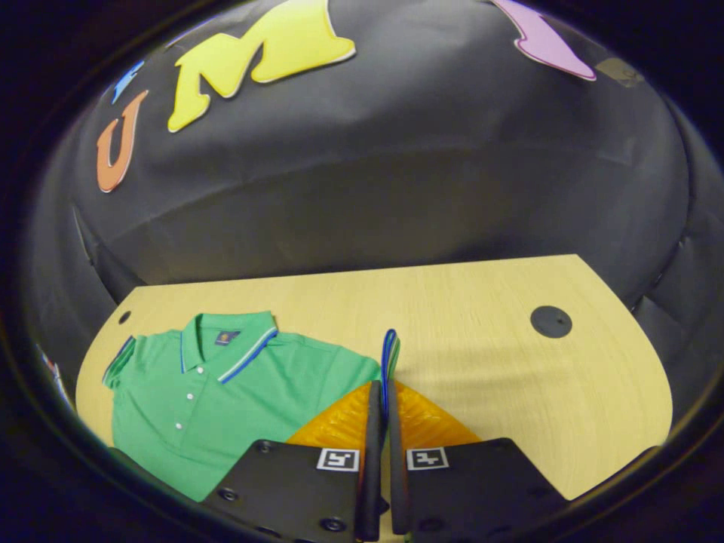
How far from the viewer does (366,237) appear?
13.41 inches

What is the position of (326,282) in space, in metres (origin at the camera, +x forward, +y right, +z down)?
(0.362, -0.053, 0.019)

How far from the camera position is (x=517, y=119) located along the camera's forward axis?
18.9cm

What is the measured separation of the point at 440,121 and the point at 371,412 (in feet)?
1.015

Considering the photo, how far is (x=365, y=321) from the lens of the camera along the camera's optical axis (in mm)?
277

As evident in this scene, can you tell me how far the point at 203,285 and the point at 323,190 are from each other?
36.1 cm

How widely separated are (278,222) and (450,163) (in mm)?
255

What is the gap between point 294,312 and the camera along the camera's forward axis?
1.035 ft

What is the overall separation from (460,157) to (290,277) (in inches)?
12.82

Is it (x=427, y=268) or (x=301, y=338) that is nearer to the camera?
(x=301, y=338)

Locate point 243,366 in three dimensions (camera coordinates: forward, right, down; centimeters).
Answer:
(24.0, -14.2, 12.4)

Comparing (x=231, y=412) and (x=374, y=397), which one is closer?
(x=374, y=397)

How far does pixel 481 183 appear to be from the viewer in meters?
0.261

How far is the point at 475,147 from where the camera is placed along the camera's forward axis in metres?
0.230

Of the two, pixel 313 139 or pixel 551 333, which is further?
pixel 313 139

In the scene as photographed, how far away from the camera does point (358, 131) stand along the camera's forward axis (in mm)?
243

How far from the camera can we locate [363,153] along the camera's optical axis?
0.260 meters
